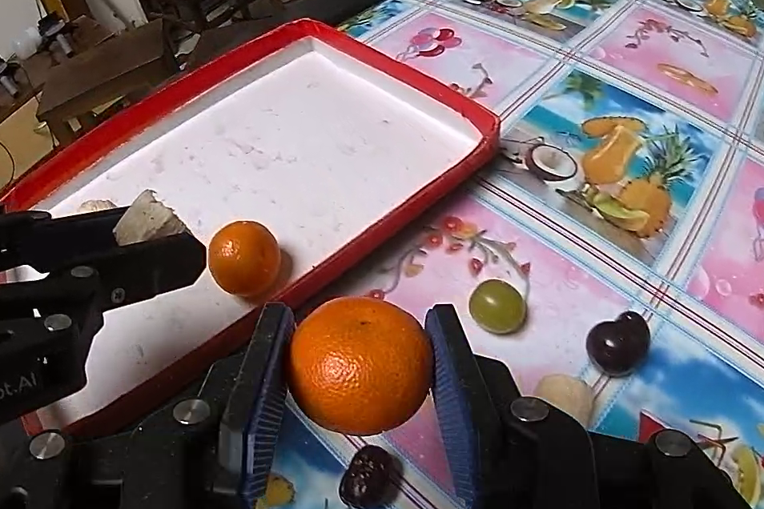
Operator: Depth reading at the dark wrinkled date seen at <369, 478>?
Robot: 7 inches
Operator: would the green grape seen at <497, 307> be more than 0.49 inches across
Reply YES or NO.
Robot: YES
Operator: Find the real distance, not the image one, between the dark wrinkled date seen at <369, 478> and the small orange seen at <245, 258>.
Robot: 5 inches
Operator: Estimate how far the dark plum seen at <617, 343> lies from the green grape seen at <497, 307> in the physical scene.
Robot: 2 inches
